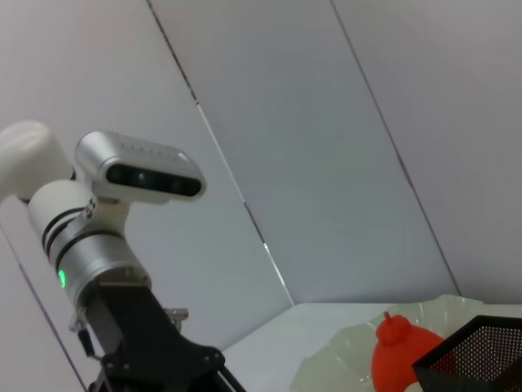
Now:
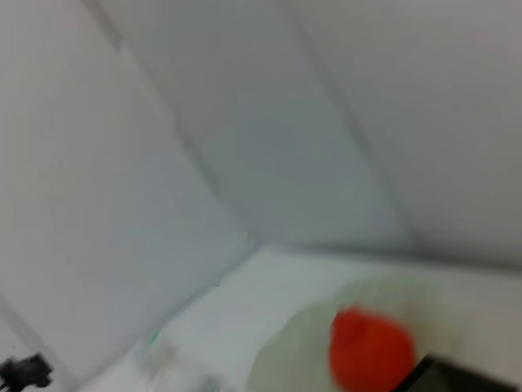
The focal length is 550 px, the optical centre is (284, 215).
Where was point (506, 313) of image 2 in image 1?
out of view
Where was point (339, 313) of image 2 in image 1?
[385, 318]
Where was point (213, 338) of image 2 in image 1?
[249, 372]
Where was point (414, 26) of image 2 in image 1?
[462, 74]
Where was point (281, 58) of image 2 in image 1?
[338, 111]
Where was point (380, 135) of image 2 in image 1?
[424, 178]
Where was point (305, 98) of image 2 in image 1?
[356, 146]
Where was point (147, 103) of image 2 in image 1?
[207, 158]
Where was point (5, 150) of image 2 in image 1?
[80, 183]
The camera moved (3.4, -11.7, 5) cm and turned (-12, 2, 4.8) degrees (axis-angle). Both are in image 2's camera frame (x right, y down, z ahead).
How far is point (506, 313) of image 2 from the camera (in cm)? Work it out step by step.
In image 1: out of view, so can't triangulate
Estimated depth ≈ 53.4 cm
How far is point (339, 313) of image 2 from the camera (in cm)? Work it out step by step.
In image 1: (385, 318)
Lens distortion: small
Corrected for the turn = (385, 318) rotated by (12, -2, -4.8) degrees = (367, 194)
Shift in y = 194 - 313 = -119 px
Pixels from centre = 194 - 215 = -21 px
Depth = (focal length × move down - pixels from centre × move ahead) / shift = (550 × (-11.7) - (-21) × 5) / (-119) = (-6435 - (-105)) / (-119) = -6330 / (-119) = 53.2 cm
